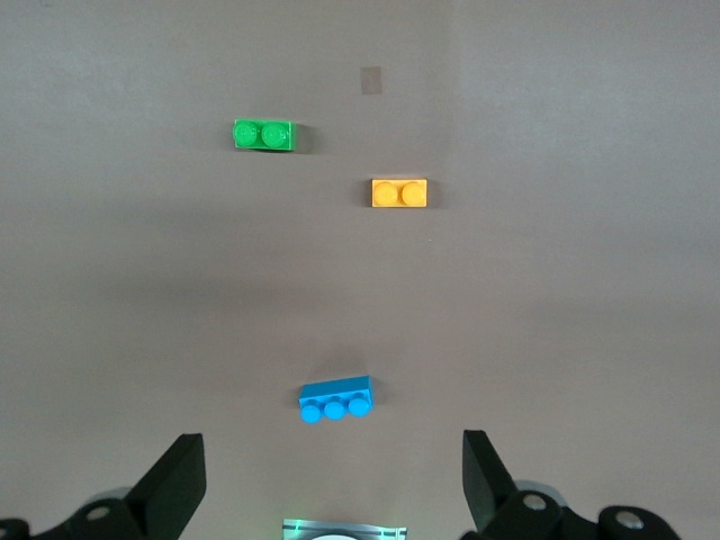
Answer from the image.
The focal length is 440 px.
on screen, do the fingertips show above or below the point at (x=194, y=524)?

Above

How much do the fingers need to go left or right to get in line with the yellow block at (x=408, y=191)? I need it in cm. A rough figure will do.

Right 6 cm

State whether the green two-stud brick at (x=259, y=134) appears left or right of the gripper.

Left

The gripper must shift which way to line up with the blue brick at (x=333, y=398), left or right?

Left

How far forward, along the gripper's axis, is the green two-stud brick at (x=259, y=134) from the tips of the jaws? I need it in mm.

332 mm

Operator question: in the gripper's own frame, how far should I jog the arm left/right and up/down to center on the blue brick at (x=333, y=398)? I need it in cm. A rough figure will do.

Left 3 cm / down 14 cm

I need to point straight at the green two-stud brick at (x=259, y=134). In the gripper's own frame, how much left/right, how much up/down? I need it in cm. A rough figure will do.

Left 10 cm / up 19 cm

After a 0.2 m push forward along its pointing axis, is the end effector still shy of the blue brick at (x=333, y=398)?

Yep

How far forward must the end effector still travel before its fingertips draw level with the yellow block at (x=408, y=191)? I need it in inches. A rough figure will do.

13 in

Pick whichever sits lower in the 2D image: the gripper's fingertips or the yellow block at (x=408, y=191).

The gripper's fingertips

